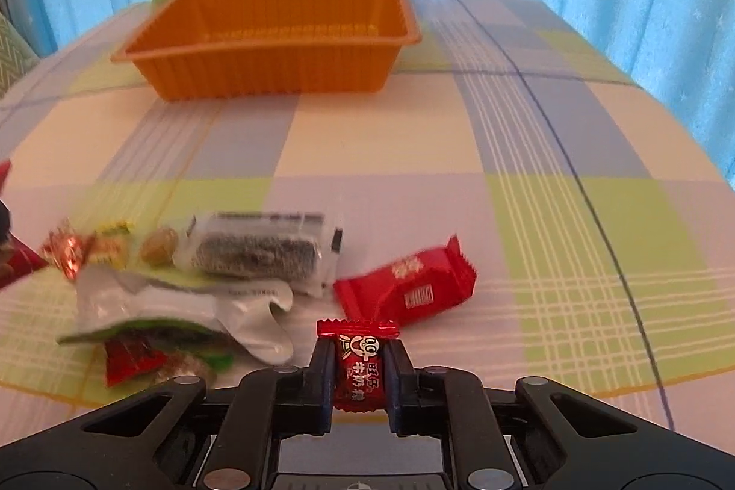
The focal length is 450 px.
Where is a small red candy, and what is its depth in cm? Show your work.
Location: (358, 371)
Edge pixels: (353, 412), (358, 321)
Size in pixels = √((358 − 353)² + (412 − 321)²) = 91 px
Real size ≈ 2.6 cm
Distance from the camera = focal length × real size / size in pixels = 450 × 2.6 / 91 = 12.9 cm
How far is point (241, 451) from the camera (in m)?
0.063
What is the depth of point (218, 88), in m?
0.378
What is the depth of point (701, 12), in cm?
61.0
